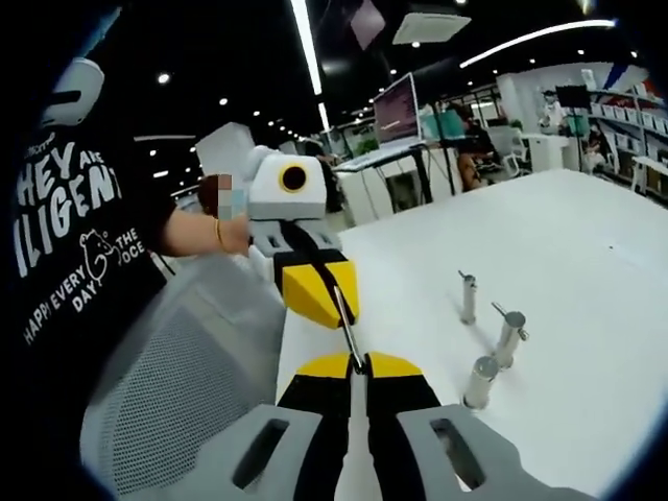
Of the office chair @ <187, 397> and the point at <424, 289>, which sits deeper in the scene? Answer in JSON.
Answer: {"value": "point at <424, 289>"}
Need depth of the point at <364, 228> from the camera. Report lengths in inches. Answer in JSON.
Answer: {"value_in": 23.2}
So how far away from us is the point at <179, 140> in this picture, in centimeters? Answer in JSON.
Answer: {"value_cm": 281.1}
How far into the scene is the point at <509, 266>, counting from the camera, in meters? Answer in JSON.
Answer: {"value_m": 0.272}
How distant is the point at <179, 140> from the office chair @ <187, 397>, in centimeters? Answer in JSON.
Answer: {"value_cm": 461.8}
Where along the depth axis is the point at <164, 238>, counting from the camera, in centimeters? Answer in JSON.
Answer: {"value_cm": 28.7}
